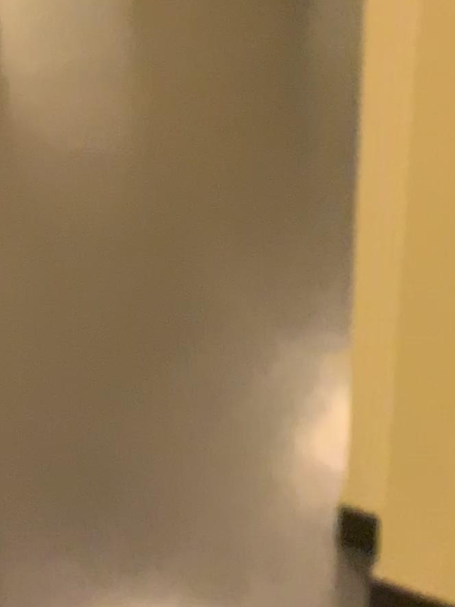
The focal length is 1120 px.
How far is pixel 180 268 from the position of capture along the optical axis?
116 inches

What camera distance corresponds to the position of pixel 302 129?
149 inches

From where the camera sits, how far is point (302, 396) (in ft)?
7.92

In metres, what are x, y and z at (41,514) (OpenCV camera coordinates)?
(-0.35, 0.39, 2.10)

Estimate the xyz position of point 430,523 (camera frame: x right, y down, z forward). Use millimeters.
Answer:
(305, 332, 1653)

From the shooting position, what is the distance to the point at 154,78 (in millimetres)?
4260

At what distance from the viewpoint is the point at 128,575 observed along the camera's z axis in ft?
6.41

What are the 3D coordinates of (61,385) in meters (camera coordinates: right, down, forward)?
(-0.36, 0.18, 2.46)

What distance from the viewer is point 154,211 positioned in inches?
127

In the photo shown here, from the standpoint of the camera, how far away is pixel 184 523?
6.78ft

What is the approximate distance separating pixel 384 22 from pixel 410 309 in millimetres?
387

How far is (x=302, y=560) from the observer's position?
1973 mm

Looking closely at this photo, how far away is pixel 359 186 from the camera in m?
1.58
